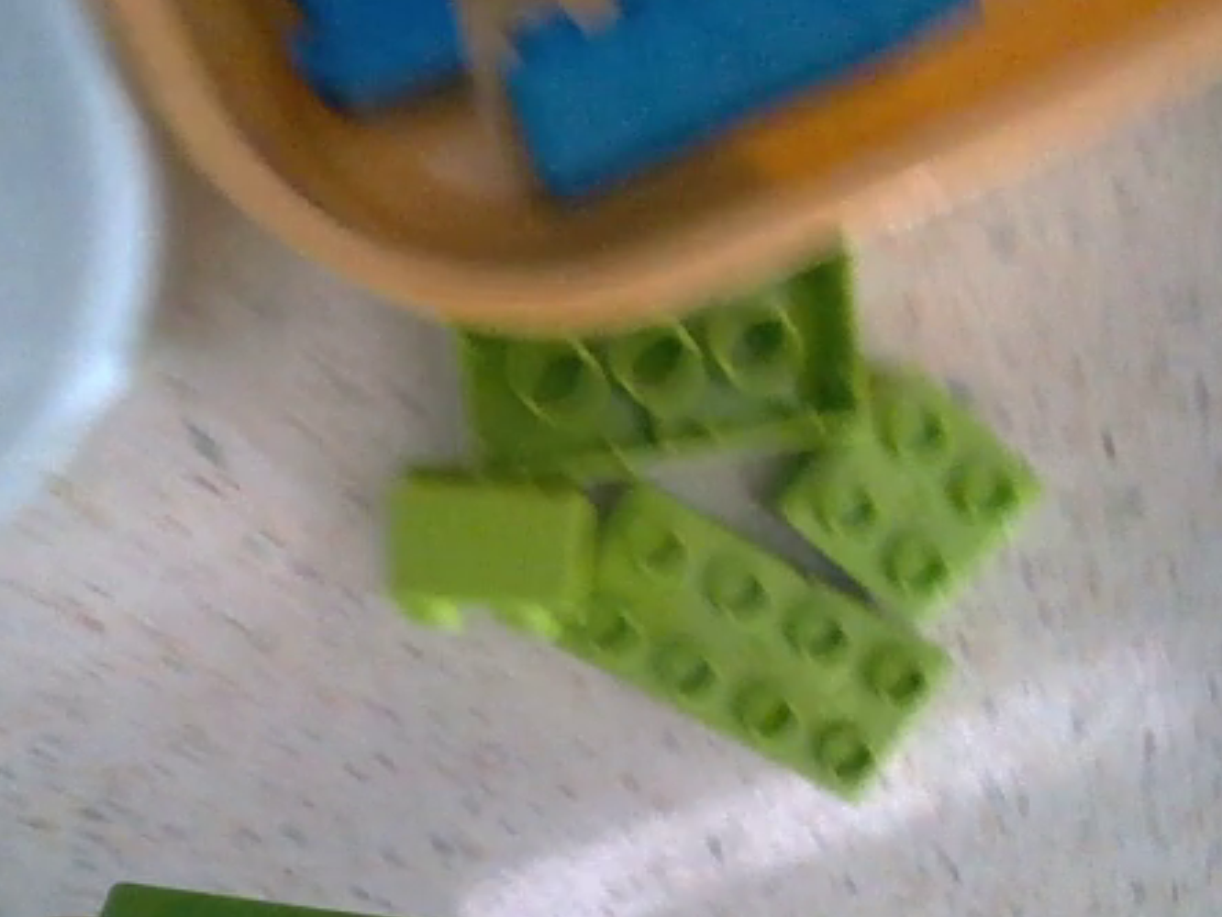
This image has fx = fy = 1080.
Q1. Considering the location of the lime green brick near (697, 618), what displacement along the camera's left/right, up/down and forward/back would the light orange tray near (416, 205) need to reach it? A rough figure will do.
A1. right by 5 cm, then down by 7 cm, then forward by 0 cm

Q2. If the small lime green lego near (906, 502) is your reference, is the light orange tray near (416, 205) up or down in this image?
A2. up

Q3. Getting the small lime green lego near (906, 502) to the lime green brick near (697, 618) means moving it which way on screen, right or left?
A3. left

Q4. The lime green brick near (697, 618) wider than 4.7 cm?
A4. no

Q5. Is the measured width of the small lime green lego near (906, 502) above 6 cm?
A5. no

